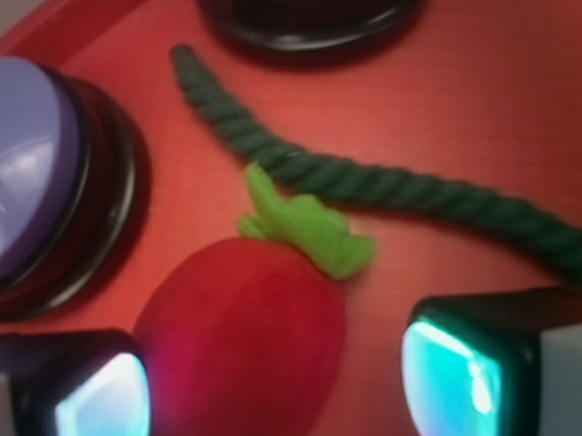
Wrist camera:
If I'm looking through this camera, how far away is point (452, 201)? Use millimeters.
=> approximately 109 millimeters
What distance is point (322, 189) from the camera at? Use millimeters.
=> approximately 115 millimeters
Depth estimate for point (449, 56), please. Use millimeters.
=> approximately 129 millimeters
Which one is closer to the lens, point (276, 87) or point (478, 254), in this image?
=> point (478, 254)
